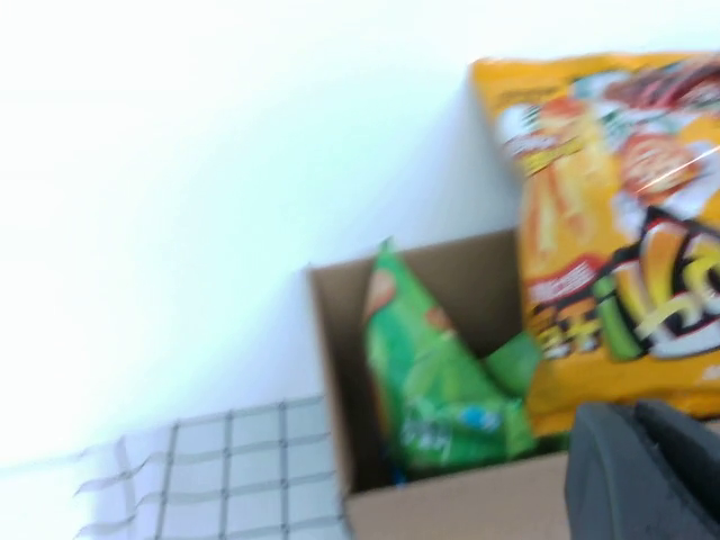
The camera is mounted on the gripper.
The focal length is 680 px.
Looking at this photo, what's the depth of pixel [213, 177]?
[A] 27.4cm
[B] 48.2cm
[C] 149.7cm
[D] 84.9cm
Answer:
B
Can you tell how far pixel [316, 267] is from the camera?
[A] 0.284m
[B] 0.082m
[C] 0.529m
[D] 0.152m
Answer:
C
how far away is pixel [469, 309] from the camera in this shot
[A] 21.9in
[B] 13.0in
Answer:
A
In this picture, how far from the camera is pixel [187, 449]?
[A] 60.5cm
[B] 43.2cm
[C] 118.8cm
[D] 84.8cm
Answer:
A
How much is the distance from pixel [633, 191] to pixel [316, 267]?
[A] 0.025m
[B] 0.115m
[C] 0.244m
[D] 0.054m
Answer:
C
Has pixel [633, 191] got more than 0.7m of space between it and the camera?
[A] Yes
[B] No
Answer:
B
